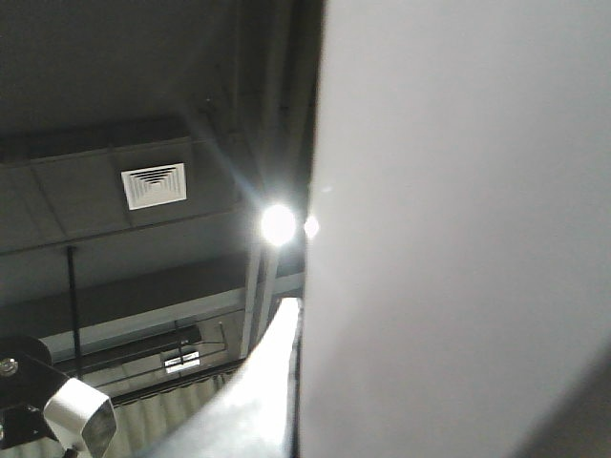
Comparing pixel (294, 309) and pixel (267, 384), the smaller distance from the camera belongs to pixel (267, 384).
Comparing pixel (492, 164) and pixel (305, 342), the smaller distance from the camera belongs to pixel (492, 164).
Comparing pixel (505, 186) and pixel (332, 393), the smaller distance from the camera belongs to pixel (505, 186).
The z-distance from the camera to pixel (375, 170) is 5 cm.
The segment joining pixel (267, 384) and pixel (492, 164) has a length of 6 cm.
